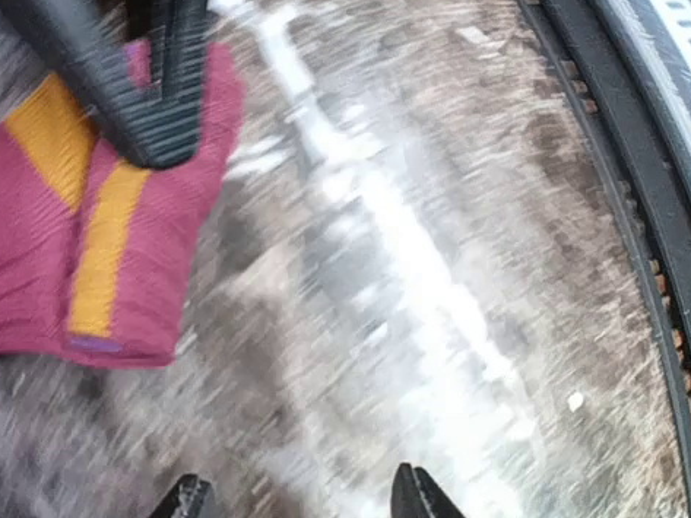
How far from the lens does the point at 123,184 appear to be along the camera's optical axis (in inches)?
4.35

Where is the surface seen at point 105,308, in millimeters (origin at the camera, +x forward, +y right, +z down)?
(101, -52, 11)

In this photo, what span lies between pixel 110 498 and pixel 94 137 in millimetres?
99

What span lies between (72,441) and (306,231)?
0.297 ft

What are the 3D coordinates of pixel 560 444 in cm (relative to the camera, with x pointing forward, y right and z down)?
(14.4, 6.9, 5.9)

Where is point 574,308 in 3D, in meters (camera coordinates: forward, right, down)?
(0.154, 0.076, 0.017)

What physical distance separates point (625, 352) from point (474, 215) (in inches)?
2.91

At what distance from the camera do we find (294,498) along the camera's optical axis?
0.128 m

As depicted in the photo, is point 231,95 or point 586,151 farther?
point 586,151

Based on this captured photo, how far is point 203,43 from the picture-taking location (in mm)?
115

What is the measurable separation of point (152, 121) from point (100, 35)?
2.5 centimetres

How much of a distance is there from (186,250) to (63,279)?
0.113ft

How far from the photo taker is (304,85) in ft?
0.502

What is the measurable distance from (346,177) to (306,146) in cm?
1.6

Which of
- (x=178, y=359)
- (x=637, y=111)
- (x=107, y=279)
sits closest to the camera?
(x=107, y=279)

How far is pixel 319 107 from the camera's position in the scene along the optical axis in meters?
0.152

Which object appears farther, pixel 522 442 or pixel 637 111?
pixel 637 111

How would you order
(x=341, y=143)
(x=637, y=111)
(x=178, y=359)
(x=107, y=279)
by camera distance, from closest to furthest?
1. (x=107, y=279)
2. (x=178, y=359)
3. (x=341, y=143)
4. (x=637, y=111)

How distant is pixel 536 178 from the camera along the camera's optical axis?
16.2 cm

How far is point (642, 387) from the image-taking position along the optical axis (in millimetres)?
154

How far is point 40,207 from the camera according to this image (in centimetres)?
11.3

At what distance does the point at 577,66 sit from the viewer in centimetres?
17.7

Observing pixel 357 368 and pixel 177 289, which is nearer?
pixel 177 289
